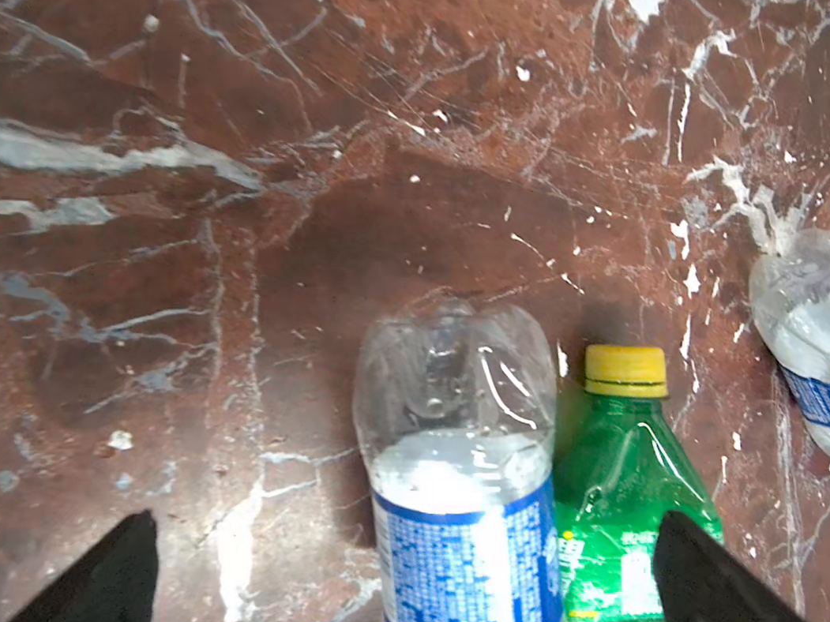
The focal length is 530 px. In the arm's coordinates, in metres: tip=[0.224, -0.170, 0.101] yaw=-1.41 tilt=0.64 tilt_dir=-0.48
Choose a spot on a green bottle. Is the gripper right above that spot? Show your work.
Green bottle: at (625, 510)
Where the gripper would land: (287, 413)
Offset right in the image ≈ 0.120 m
Offset up in the image ≈ -0.041 m
Image right, in the arm's axes = (cos(yaw), sin(yaw)) = (cos(-1.41), sin(-1.41)) = (0.160, -0.987)
Image up, in the arm's axes = (-sin(yaw), cos(yaw)) = (0.987, 0.160)
Move = offset right × image right + offset up × image up = 0.120 × (0.160, -0.987) + (-0.041) × (0.987, 0.160) = (-0.021, -0.125) m
Target = tip + move = (0.224, -0.170) + (-0.021, -0.125) = (0.203, -0.295) m
Length of the move = √((-0.021)² + (-0.125)²) = 0.127 m
Lined up (within 0.02 m)? 0.127 ≥ 0.02, so no
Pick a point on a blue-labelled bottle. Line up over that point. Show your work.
Blue-labelled bottle: at (468, 559)
Where the gripper would land: (287, 413)
Offset right in the image ≈ 0.036 m
Offset up in the image ≈ -0.027 m
Image right, in the arm's axes = (cos(yaw), sin(yaw)) = (cos(-1.41), sin(-1.41)) = (0.160, -0.987)
Image up, in the arm's axes = (-sin(yaw), cos(yaw)) = (0.987, 0.160)
Move = offset right × image right + offset up × image up = 0.036 × (0.160, -0.987) + (-0.027) × (0.987, 0.160) = (-0.021, -0.040) m
Target = tip + move = (0.224, -0.170) + (-0.021, -0.040) = (0.203, -0.210) m
Length of the move = √((-0.021)² + (-0.040)²) = 0.045 m
Lined up before the move (within 0.02 m)? 0.045 ≥ 0.02, so no
